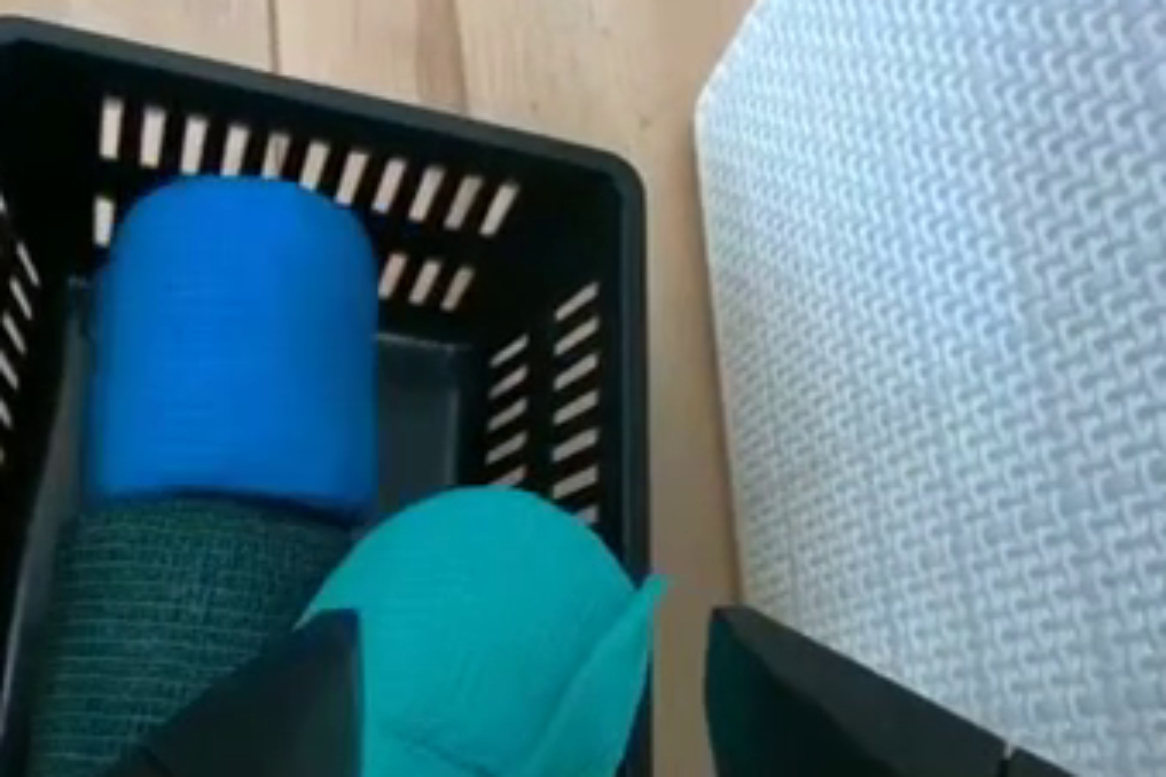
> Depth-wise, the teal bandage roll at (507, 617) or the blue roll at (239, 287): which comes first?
The teal bandage roll.
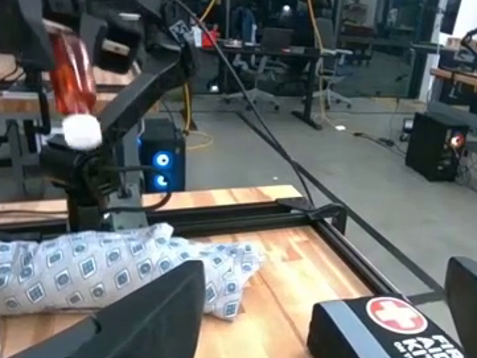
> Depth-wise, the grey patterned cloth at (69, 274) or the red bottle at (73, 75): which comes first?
The red bottle.
